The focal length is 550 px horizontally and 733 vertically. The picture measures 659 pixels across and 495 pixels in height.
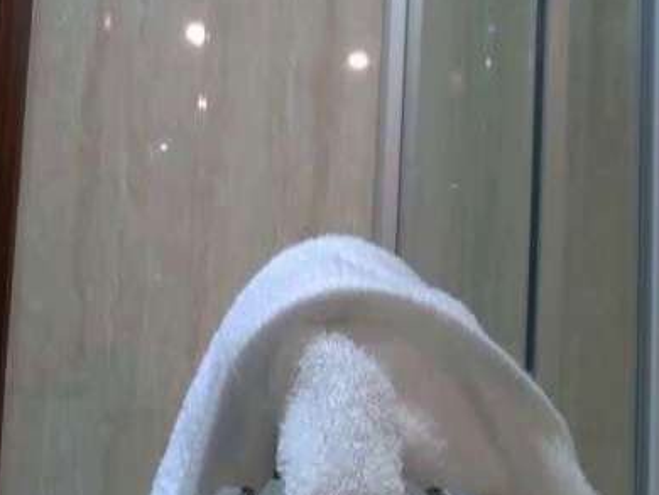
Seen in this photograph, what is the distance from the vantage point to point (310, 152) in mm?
801

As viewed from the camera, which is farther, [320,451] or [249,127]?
[249,127]

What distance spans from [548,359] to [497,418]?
0.260 metres

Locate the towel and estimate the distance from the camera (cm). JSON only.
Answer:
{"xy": [342, 389], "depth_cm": 17.3}

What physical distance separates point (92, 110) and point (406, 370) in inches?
27.29

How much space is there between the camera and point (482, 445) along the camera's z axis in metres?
0.178

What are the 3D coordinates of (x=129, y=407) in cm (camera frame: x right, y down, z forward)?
(-27.1, 16.4, 72.5)

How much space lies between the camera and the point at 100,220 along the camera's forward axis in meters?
0.741

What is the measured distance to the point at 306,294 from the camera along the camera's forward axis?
184mm

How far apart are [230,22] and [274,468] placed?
0.694 meters

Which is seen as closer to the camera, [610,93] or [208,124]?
[610,93]

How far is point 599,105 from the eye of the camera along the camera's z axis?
404 millimetres

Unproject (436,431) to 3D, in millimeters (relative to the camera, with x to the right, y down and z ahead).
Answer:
(34, 44, 175)

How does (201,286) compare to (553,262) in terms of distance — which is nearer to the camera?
(553,262)

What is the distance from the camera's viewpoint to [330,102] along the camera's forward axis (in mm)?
813

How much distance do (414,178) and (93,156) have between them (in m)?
0.442

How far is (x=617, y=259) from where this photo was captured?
381 mm

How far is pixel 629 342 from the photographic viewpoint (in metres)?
0.369
